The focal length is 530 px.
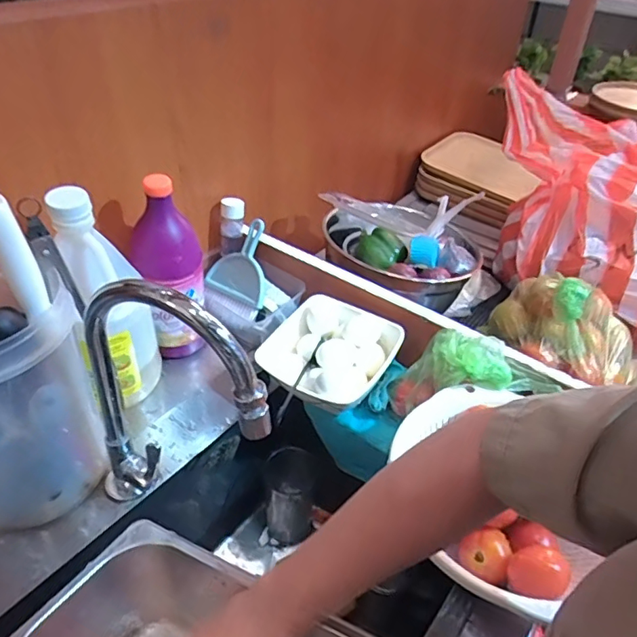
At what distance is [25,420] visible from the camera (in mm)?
458

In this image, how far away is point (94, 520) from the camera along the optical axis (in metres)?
0.539

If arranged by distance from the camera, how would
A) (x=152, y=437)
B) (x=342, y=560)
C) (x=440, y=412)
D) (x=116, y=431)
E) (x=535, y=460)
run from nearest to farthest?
(x=535, y=460)
(x=342, y=560)
(x=116, y=431)
(x=440, y=412)
(x=152, y=437)

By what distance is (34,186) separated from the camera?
1.821 feet

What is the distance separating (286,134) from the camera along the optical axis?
87.8 centimetres

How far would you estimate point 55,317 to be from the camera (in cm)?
45.0

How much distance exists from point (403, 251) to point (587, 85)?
2.063 m

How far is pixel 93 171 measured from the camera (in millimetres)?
612

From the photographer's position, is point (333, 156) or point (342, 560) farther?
point (333, 156)

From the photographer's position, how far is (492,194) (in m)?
1.156

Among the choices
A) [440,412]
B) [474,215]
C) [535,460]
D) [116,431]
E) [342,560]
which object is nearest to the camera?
[535,460]

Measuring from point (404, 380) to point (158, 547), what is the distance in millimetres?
328

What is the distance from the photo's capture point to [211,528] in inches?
29.06

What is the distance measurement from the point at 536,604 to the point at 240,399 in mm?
278

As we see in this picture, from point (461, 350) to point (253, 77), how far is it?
455 millimetres

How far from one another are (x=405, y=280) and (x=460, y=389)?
208mm

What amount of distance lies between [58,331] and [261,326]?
33.4cm

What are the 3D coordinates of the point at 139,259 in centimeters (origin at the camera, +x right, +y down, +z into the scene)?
(-21.1, -7.0, 62.1)

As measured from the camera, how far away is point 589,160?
33.53 inches

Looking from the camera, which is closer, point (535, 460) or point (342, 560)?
point (535, 460)

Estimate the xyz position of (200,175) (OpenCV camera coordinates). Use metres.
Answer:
(-0.165, -0.200, 0.737)

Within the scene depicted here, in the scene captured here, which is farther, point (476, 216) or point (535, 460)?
point (476, 216)

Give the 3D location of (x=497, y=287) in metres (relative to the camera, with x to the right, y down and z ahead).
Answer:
(0.327, -0.056, 0.963)
